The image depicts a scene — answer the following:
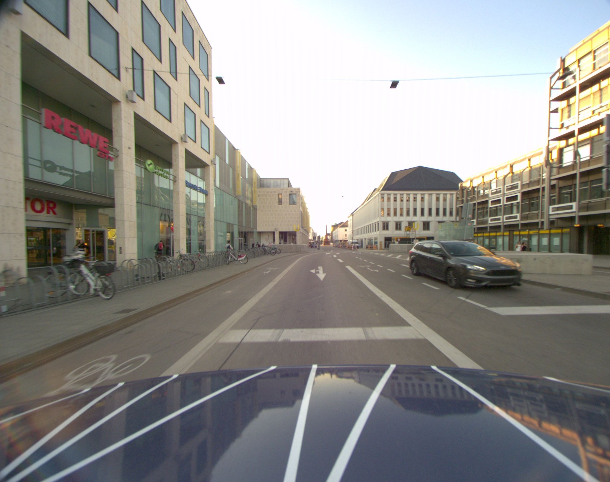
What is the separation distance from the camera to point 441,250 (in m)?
7.69

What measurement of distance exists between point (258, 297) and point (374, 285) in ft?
13.4

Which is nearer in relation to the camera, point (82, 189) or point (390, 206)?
point (82, 189)

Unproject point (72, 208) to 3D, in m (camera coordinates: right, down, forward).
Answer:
(-15.43, -2.14, 16.25)

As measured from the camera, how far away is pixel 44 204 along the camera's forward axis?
14247 millimetres

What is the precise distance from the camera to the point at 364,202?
7167cm

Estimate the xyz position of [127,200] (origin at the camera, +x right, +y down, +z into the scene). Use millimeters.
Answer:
(-9786, -2227, 13394)

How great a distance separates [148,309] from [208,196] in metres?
19.2

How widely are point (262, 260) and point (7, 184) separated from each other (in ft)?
44.7

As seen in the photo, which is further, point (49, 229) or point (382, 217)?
point (382, 217)

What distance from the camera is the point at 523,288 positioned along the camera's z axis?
5.89 m

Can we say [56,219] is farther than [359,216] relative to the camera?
No

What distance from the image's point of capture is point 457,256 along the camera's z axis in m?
8.08

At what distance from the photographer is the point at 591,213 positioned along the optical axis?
19401 millimetres

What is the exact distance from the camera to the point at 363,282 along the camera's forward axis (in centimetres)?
898

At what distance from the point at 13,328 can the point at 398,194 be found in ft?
182

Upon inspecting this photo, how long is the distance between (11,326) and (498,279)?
1118 centimetres

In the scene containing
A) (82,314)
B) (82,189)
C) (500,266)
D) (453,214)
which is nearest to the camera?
(82,314)

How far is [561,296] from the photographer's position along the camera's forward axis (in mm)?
5771

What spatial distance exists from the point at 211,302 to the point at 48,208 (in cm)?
1496

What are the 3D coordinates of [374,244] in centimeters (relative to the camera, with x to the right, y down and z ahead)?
(1657, 93, 5361)

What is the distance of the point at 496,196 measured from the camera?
32.4m

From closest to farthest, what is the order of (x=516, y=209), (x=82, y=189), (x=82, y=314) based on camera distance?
(x=82, y=314) → (x=82, y=189) → (x=516, y=209)
